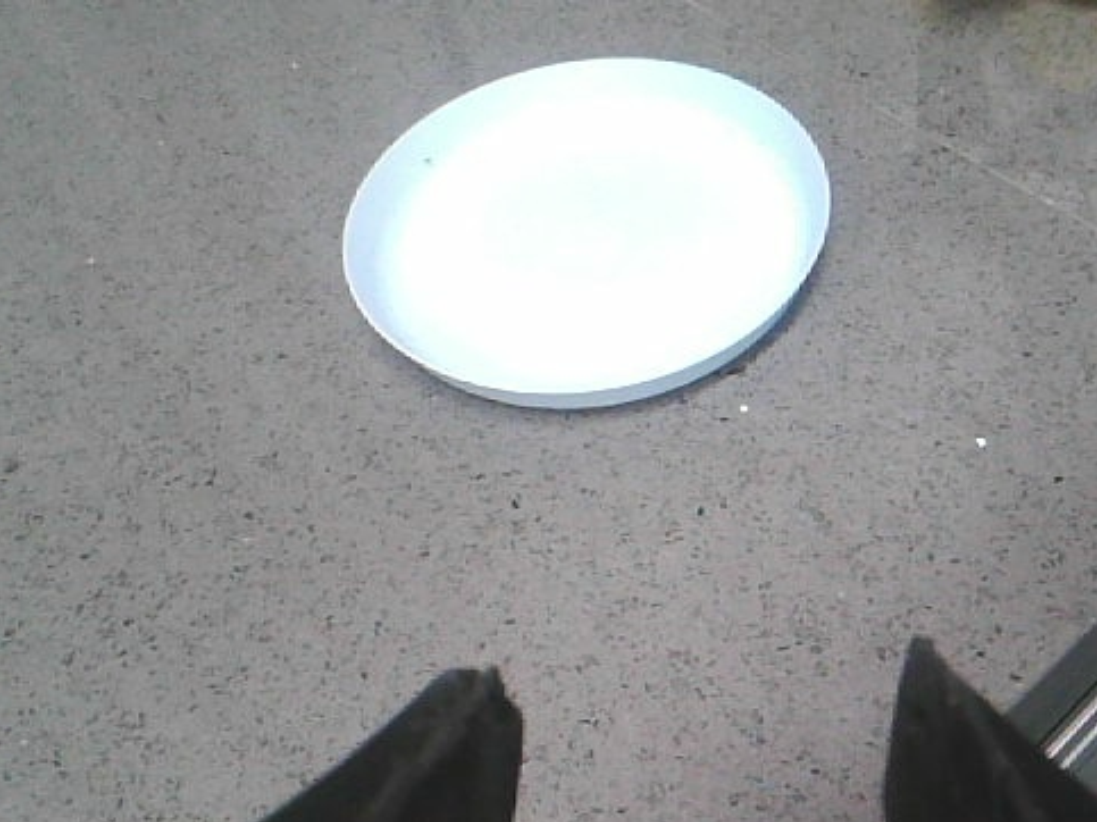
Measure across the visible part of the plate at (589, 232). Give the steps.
Actual span ≈ 18.0 cm
Edge pixels: (346, 233), (825, 233)
Span in the image = 825 - 346 = 479 px
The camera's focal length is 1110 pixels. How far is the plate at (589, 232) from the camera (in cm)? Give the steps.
Distance = focal length × actual span / span in the image = 1110 × 18.0 / 479 = 41.7 cm
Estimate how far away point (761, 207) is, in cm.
43.4
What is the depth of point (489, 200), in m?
0.449
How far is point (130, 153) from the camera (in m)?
0.493
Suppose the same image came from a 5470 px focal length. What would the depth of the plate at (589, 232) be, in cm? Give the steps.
Distance = focal length × actual span / span in the image = 5470 × 18.0 / 479 = 205.6 cm
